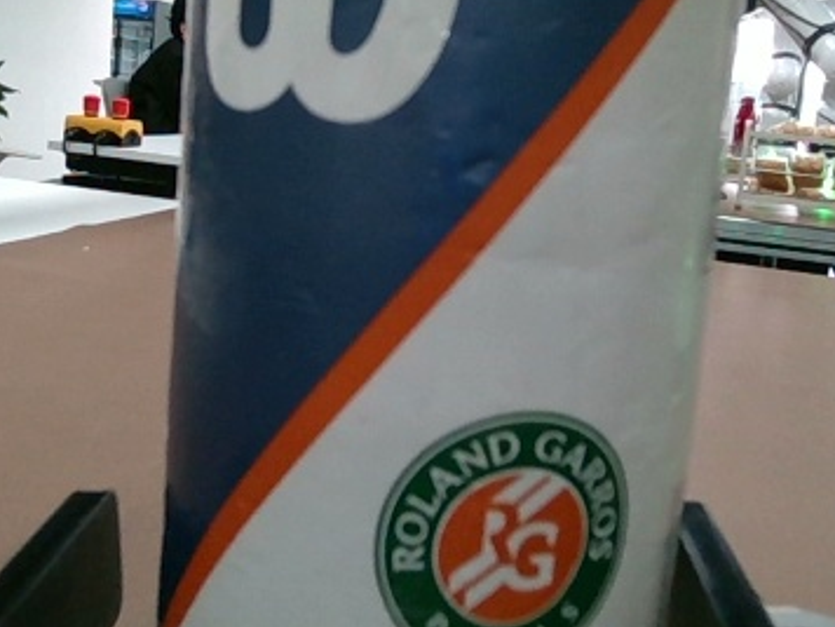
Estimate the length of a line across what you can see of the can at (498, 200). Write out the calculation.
Real span ~ 6.1 cm
Opposite edges: (182, 186), (714, 211)
Apparent span = sqrt((714 - 182)**2 + (211 - 186)**2) = 533 px
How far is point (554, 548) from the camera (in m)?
0.10
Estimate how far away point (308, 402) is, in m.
0.10
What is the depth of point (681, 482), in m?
0.11
